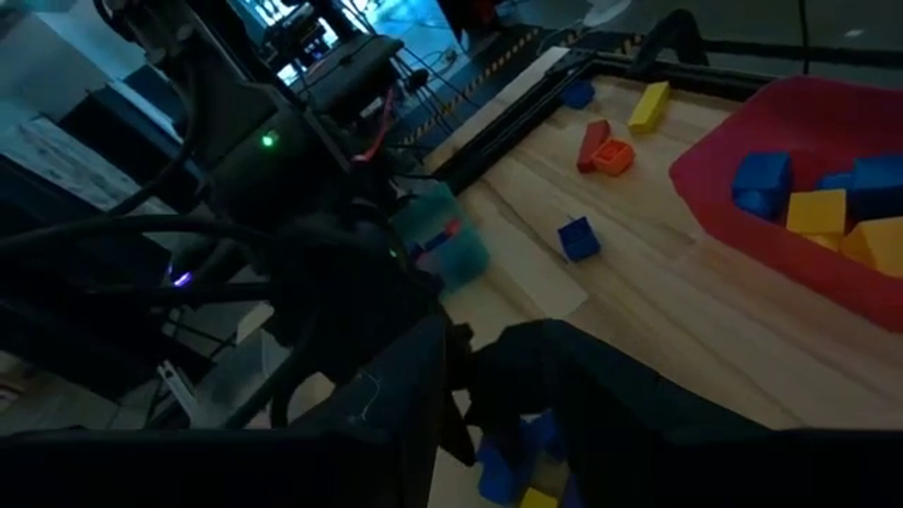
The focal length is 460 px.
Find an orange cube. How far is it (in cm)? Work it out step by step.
Pixel: (613, 157)
Edges: (601, 170), (627, 144)
Apparent size = √((627 - 601)² + (170 - 144)²) = 37 px
Real size ≈ 4.1 cm
Distance = focal length × real size / apparent size = 460 × 4.1 / 37 = 51.0 cm
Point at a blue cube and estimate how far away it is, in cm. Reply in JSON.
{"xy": [764, 178], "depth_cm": 35.2}
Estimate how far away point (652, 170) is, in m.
0.476
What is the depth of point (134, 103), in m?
3.884
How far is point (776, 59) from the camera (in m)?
1.658
